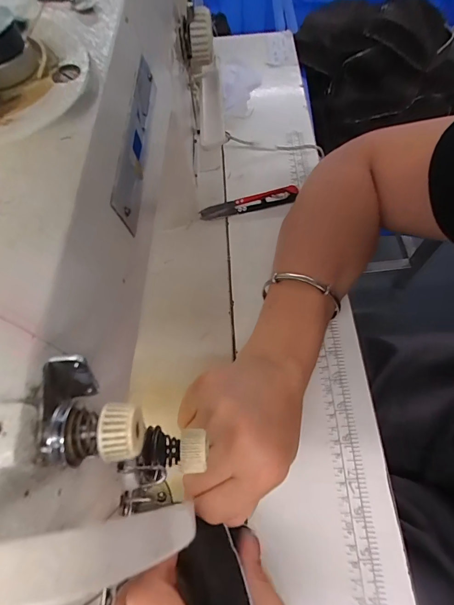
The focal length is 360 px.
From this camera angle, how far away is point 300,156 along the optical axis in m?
0.42

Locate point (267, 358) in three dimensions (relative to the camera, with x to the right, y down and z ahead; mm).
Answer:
(29, 40, 257)

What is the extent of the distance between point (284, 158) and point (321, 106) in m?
0.23

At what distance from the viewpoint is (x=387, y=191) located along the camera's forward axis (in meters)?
0.31

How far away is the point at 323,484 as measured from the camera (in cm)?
27.4

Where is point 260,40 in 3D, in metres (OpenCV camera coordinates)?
(0.048, -0.375, 0.510)

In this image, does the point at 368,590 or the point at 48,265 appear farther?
the point at 368,590

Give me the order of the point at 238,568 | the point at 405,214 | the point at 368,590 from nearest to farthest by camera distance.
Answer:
the point at 238,568
the point at 368,590
the point at 405,214

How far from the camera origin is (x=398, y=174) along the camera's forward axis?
0.984ft

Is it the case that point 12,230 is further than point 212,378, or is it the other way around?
point 212,378

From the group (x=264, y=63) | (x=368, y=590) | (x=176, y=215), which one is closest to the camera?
(x=368, y=590)

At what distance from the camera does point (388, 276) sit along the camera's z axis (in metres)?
1.09

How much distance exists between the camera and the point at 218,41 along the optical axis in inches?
19.86

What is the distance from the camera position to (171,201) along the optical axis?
37.1 centimetres

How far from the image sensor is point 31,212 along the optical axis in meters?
0.12

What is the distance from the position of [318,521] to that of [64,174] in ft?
0.92

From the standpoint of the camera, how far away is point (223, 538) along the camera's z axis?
21.6cm

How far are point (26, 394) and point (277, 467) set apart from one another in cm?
15.2

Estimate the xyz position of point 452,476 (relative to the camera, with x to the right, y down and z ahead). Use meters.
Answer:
(0.254, 0.197, 0.403)

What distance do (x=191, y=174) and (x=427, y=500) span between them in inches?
16.71

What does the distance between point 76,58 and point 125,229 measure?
71 millimetres

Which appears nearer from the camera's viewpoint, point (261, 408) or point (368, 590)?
point (261, 408)

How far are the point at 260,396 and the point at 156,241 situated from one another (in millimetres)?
213
